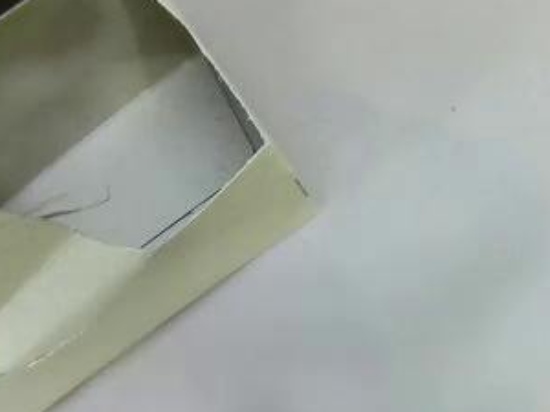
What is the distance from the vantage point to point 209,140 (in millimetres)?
259

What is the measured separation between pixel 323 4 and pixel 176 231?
0.12 metres

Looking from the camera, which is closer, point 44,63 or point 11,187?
point 44,63

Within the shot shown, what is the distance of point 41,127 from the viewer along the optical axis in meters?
0.25

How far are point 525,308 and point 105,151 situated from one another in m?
0.17

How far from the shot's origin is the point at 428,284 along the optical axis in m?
0.23

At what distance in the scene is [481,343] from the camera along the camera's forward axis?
8.76 inches

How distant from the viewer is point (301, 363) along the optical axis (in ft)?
0.77

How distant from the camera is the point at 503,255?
0.23 metres

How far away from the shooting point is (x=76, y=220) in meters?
0.27

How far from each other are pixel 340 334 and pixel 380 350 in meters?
0.02

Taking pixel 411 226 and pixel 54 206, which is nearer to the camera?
pixel 411 226

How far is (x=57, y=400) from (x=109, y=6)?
150mm

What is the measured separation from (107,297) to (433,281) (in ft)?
0.37

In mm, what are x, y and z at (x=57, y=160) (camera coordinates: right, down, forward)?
(-92, -21, 273)

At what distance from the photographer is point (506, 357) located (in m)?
0.22

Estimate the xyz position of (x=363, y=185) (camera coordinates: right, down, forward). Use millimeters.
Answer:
(32, -8, 242)

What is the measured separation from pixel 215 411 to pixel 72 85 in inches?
5.19

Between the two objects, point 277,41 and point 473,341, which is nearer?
point 473,341

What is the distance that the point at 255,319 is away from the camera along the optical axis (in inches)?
9.53

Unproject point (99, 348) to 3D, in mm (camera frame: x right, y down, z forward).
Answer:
(-63, 50, 228)

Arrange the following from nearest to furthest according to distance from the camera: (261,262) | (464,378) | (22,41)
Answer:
(22,41)
(464,378)
(261,262)

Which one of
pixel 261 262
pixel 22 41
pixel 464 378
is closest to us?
pixel 22 41
